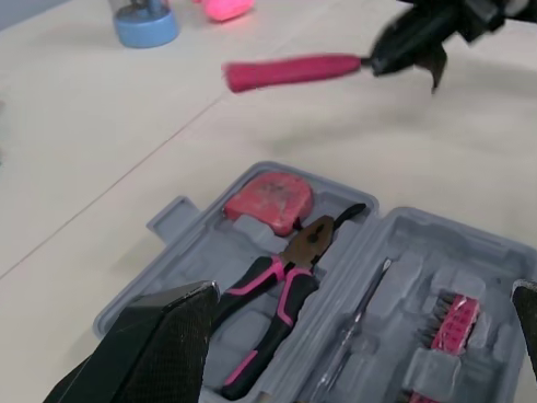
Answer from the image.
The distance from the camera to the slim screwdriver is 11 inches.
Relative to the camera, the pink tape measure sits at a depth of 14 inches.
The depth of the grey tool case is 13 inches.
